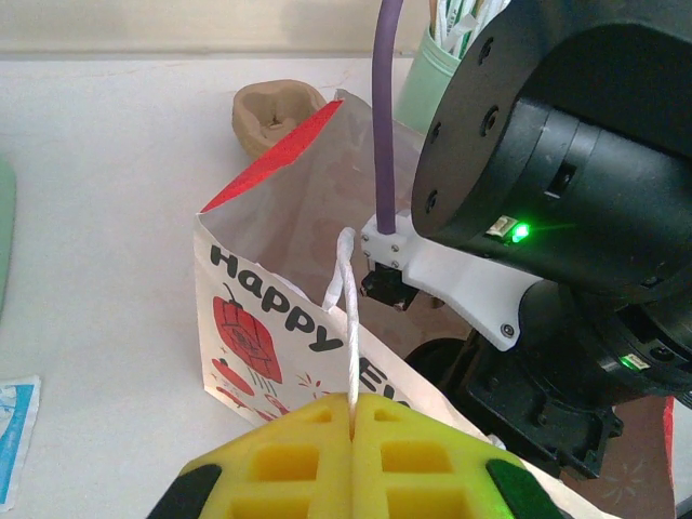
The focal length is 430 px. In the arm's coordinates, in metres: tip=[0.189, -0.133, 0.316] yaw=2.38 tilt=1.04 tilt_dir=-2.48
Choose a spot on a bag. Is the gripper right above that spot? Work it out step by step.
Bag: at (273, 340)
Where the gripper would land: (260, 499)
Error right in the image ~ -0.014 m, ignoring height (the point only appears right of the landing spot because of the viewpoint)
Error up in the image ~ 0.048 m
Image right, in the arm's axes = (cos(yaw), sin(yaw)) = (cos(2.38), sin(2.38)) = (-0.724, 0.690)
Image up, in the arm's axes = (-sin(yaw), cos(yaw)) = (-0.690, -0.724)
Move = error right * image right + error up * image up = -0.014 * (-0.724, 0.690) + 0.048 * (-0.690, -0.724) = (-0.023, -0.044) m
New position = tip + move = (0.189, -0.133) + (-0.023, -0.044) = (0.166, -0.177) m
Length of the move = sqrt((-0.023)**2 + (-0.044)**2) = 0.050 m
Lined up (within 0.02 m)? 0.050 >= 0.02, so no
